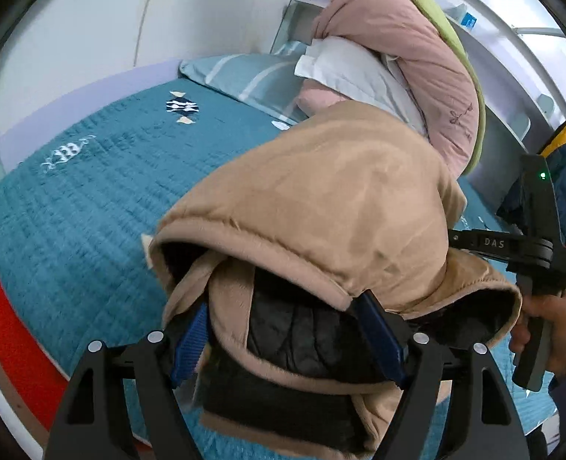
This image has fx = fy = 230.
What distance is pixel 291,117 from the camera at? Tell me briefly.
45.1 centimeters or so.
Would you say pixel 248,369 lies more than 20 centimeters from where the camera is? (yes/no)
no
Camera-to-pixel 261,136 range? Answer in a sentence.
It's about 36.5 centimeters away.
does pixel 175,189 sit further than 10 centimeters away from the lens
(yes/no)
yes
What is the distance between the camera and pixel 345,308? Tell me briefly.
Maybe 9.6 centimeters.
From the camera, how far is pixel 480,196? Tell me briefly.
Somewhere near 79.7 centimeters.
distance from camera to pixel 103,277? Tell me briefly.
Depth: 14.2 centimeters.
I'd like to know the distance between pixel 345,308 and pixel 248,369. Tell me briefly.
5.3 centimeters
